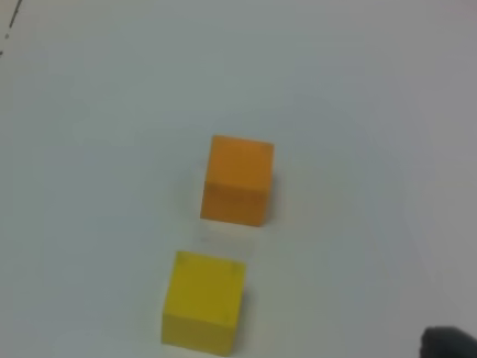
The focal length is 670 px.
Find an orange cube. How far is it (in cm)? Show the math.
Location: (237, 179)
Endpoints: (233, 222), (244, 139)
Span in pixels = sqrt((244 - 233)^2 + (222 - 139)^2) = 84 px
Physical span: about 5.4 cm
Distance = focal length * physical span / span in pixels = 670 * 5.4 / 84 = 43.1 cm
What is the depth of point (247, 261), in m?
0.424
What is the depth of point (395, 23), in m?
0.585
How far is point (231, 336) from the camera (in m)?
0.363
